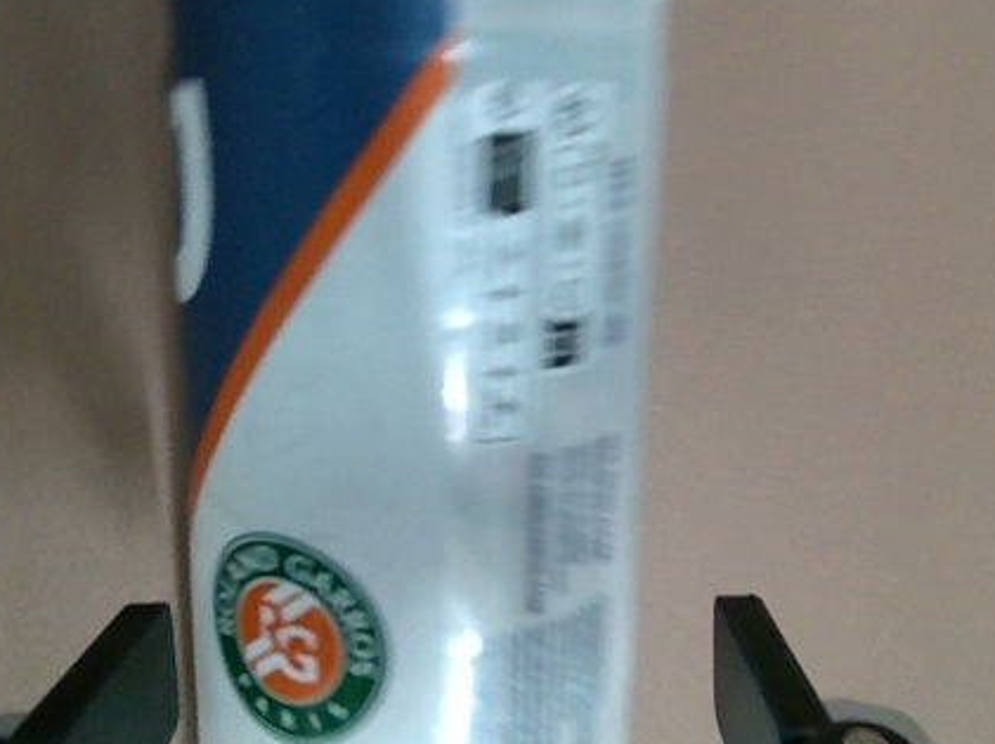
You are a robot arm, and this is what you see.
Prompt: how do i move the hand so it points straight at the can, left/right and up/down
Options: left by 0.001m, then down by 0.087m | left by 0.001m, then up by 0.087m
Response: left by 0.001m, then up by 0.087m

